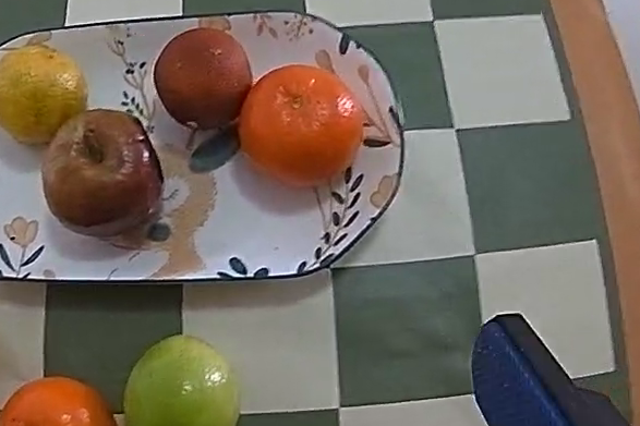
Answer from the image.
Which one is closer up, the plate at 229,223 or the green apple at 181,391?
green apple
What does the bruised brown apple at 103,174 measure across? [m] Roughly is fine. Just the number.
0.06
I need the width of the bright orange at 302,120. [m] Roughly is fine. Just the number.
0.06
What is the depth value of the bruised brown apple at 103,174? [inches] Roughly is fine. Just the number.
12
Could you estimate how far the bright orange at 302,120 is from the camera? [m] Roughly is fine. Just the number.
0.32
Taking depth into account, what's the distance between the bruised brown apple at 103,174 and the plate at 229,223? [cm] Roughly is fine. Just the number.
8
